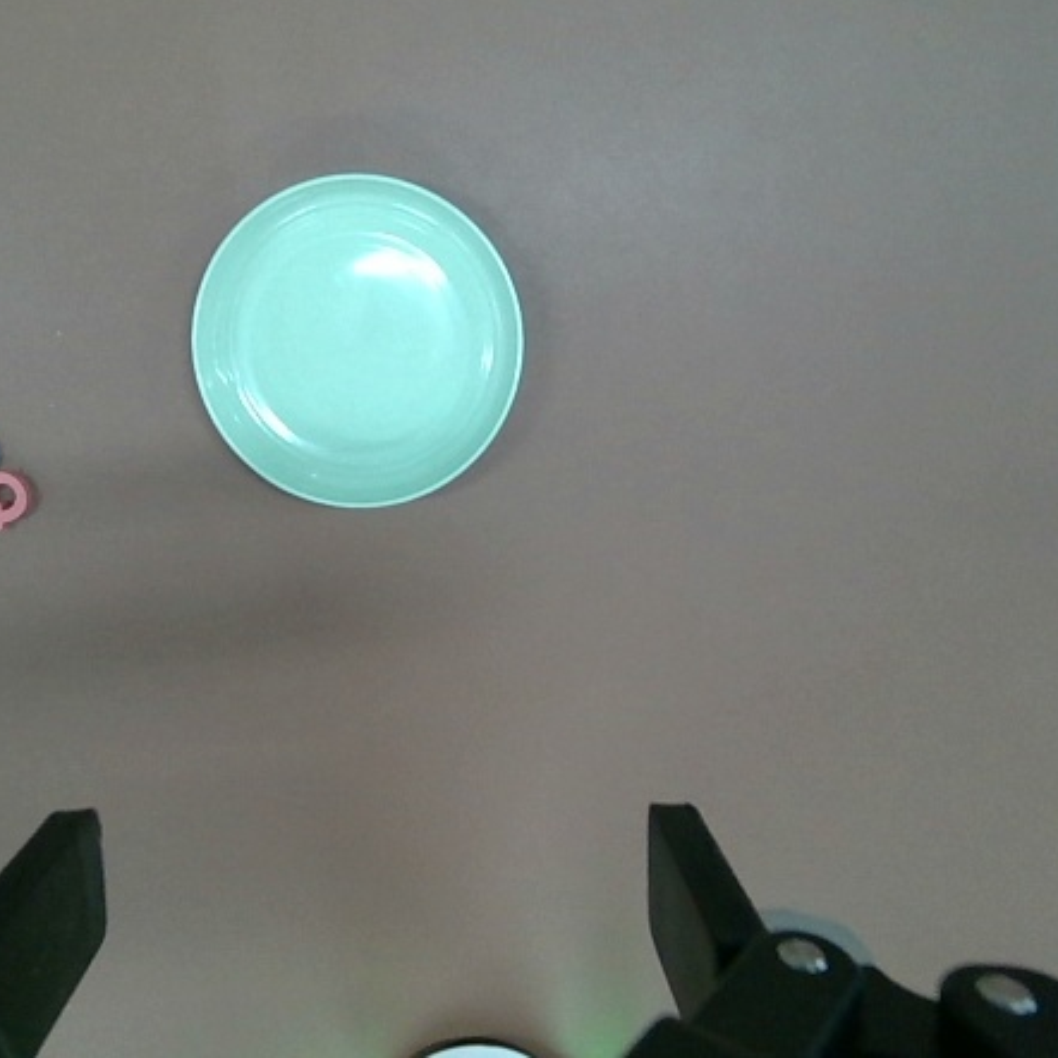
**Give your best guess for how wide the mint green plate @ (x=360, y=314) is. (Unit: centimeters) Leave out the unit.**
19.8

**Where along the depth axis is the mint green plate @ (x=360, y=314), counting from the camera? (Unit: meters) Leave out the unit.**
0.573

